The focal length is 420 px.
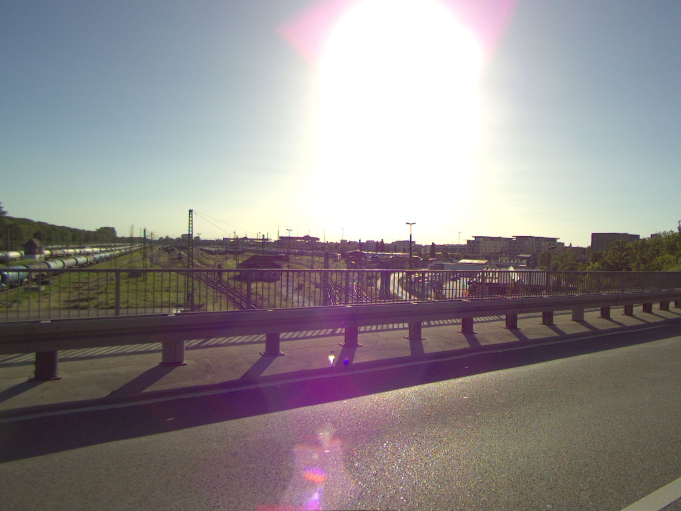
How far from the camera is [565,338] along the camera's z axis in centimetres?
794

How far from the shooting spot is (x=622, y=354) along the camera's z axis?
6.67 meters

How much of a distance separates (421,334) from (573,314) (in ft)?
16.6

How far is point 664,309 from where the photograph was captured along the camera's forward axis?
1228cm

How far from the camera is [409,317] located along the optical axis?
7092 mm

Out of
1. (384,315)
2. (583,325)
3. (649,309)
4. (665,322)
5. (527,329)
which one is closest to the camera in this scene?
(384,315)

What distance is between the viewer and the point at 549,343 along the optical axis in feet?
24.8

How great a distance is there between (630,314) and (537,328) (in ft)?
15.0

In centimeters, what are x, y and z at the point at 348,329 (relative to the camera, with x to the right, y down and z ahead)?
(14, 114, 671)

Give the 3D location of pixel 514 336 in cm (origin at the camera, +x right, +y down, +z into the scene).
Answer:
(333, 148, 784)

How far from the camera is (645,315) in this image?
11110 mm

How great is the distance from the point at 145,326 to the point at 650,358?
24.1 feet

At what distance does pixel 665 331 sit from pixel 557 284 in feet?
17.8

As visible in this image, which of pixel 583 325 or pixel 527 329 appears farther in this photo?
pixel 583 325

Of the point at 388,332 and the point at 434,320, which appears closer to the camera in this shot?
the point at 388,332

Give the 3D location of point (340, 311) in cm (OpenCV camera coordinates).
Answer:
(1, 82, 636)

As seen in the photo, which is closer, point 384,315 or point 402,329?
point 384,315

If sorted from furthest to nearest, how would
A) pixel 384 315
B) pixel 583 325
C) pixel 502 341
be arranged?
1. pixel 583 325
2. pixel 502 341
3. pixel 384 315

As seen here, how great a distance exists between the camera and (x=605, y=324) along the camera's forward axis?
31.1ft

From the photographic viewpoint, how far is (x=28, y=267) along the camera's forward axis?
23.0ft

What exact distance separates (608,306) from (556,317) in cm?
376

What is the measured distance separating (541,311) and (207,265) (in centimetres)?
744

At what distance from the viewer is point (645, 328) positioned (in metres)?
9.38
